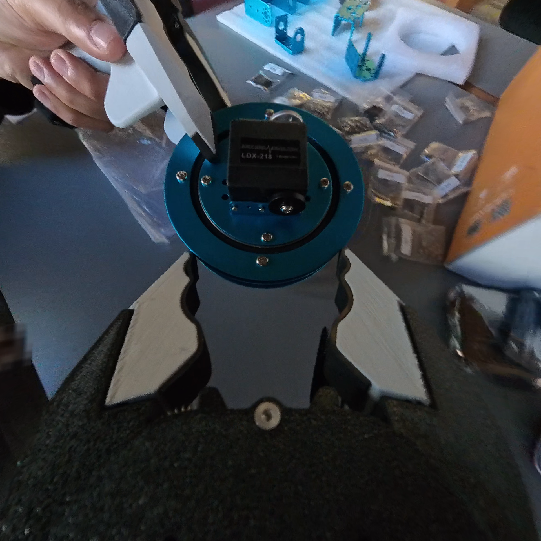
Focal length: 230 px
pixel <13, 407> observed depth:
0.267 meters
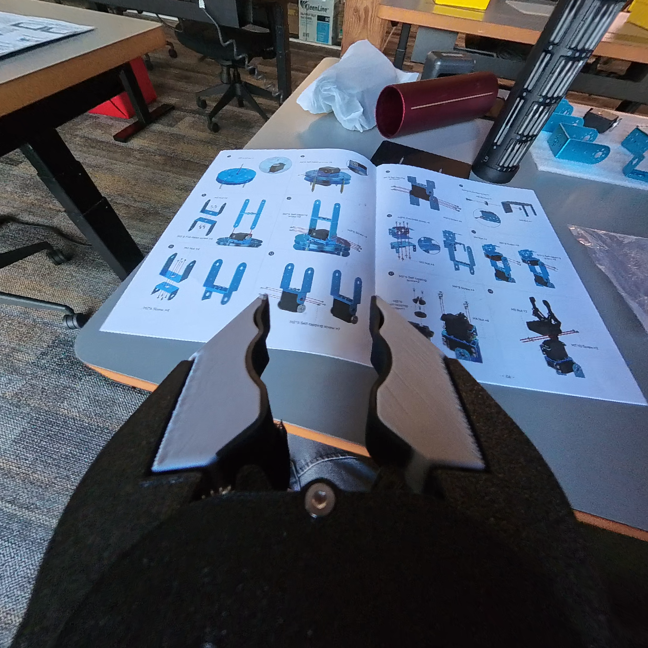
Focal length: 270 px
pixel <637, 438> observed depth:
0.192 meters
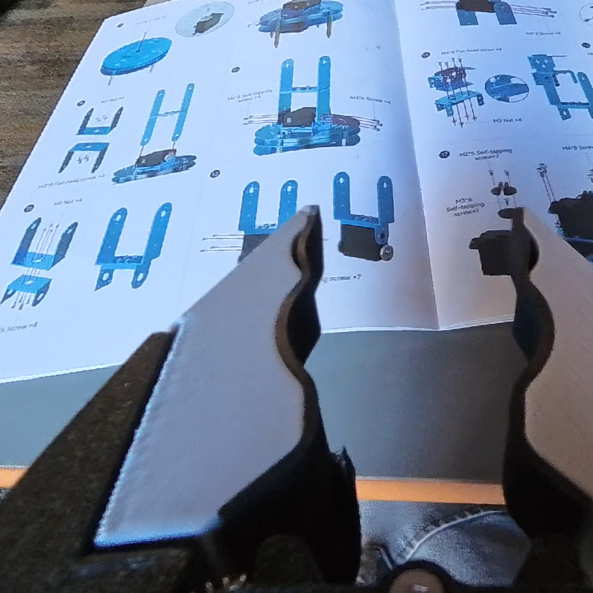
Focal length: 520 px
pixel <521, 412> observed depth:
0.073 meters
